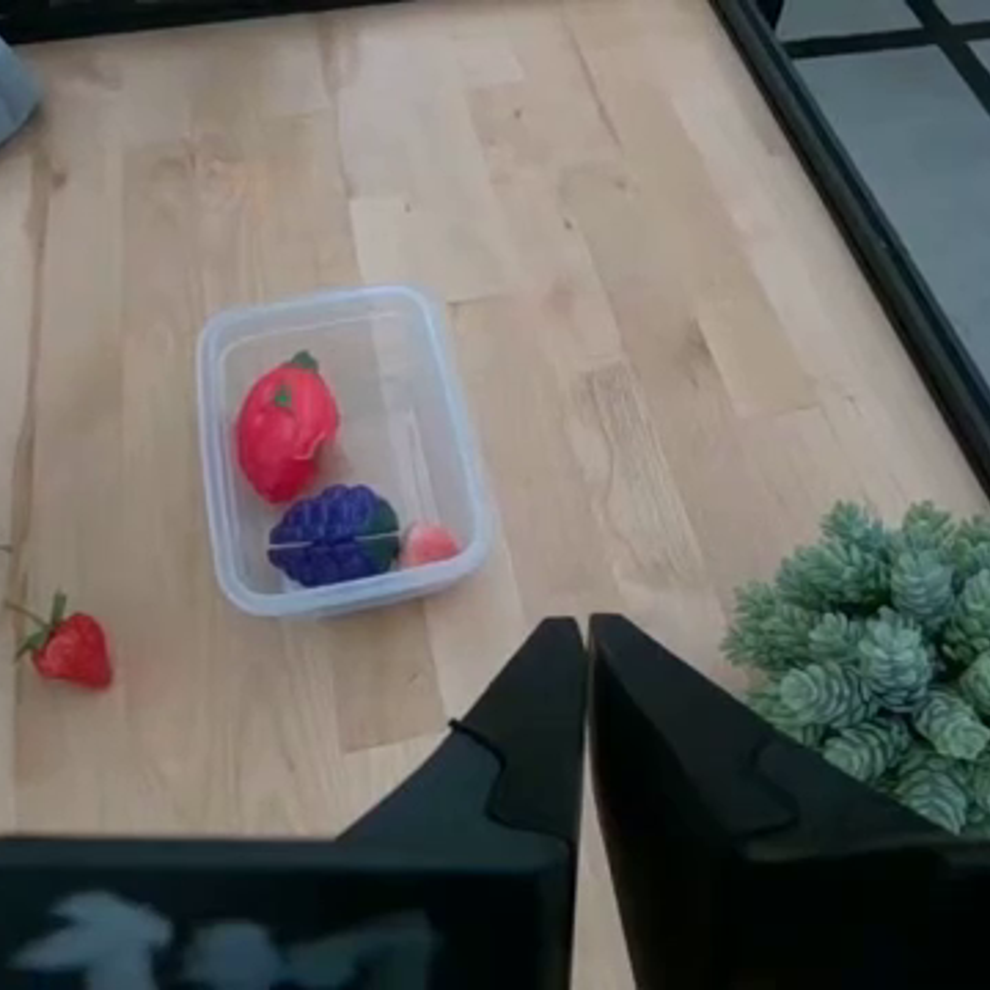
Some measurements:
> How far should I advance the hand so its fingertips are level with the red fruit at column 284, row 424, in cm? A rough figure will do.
Close to 32 cm.
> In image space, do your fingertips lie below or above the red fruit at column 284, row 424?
In the camera image, the fingertips are below the red fruit at column 284, row 424.
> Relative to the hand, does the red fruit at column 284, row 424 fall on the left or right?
For the red fruit at column 284, row 424, it's left.
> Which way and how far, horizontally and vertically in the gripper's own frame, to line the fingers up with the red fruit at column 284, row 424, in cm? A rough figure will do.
You'd move 11 cm to the left and 6 cm down.
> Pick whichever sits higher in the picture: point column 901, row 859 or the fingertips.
The fingertips are higher in the picture.
